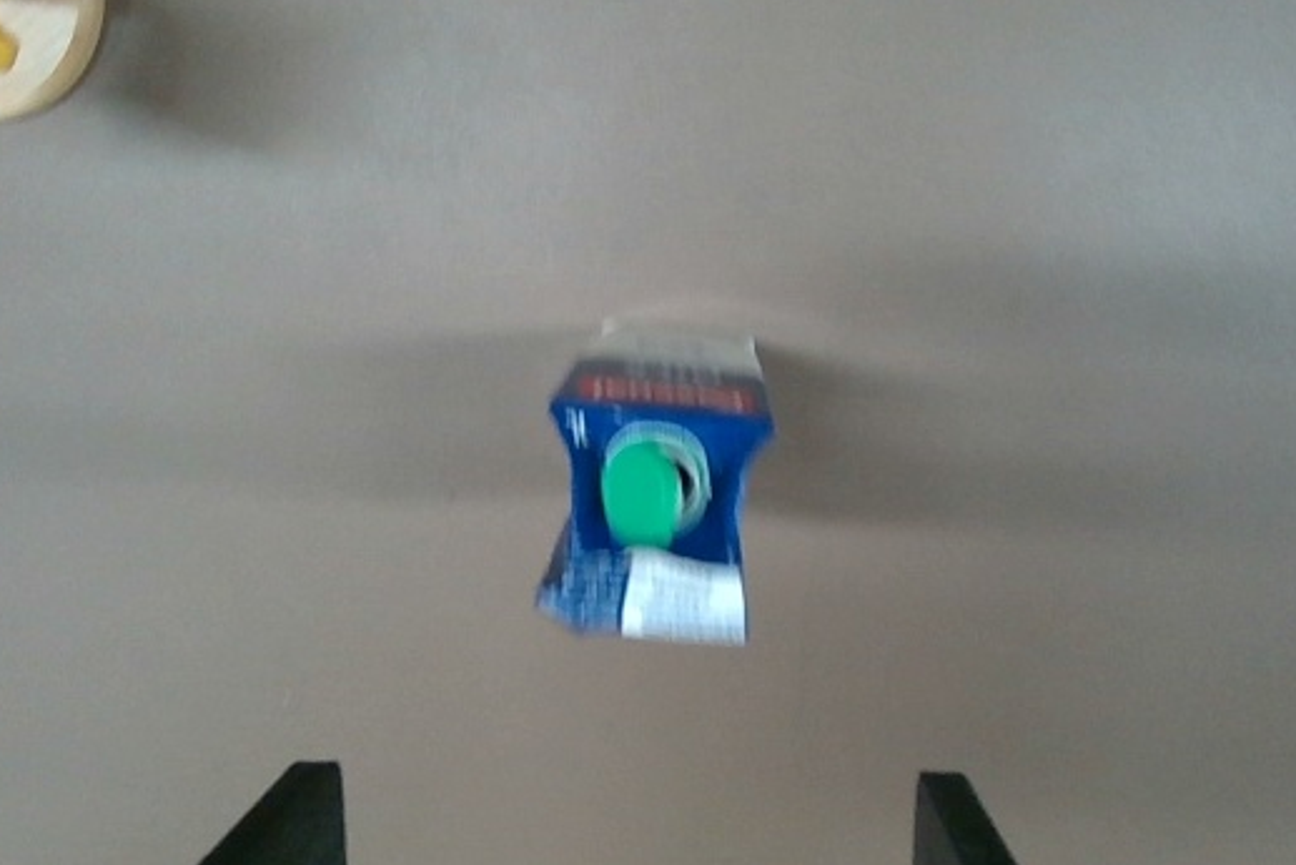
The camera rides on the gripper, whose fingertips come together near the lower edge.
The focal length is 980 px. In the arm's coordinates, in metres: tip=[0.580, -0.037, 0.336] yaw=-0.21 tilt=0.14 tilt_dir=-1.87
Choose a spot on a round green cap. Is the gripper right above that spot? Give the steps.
Round green cap: pixel (642, 485)
Spot straight below the gripper: (664, 554)
Offset right in the picture ~ -0.006 m
Offset up in the picture ~ 0.023 m
Picture right, in the arm's axes = (cos(yaw), sin(yaw)) = (cos(-0.21), sin(-0.21)) = (0.978, -0.208)
Picture up, in the arm's axes = (-sin(yaw), cos(yaw)) = (0.208, 0.978)
Move = offset right * picture right + offset up * picture up = -0.006 * (0.978, -0.208) + 0.023 * (0.208, 0.978) = (-0.001, 0.024) m
Goal = tip + move = (0.580, -0.037) + (-0.001, 0.024) = (0.579, -0.013) m
Distance to move = sqrt((-0.001)**2 + 0.024**2) = 0.024 m
Lined up (within 0.02 m)? 0.024 >= 0.02, so no
